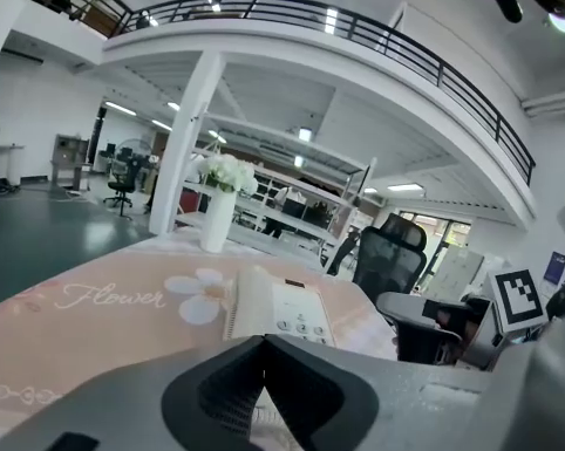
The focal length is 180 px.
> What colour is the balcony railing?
Black
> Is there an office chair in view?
Yes, there is a black office chair behind the table.
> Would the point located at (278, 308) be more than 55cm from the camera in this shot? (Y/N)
N.
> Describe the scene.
A dark two-fingered gripper reaches over a table with a pink floral cloth in a large indoor workspace. Behind it are white shelves, office chairs and a curved upper balcony with a dark railing. Ceiling lights shine overhead, and there are windows in the background.
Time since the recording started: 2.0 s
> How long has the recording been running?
The recording has been running for 2.0 s.
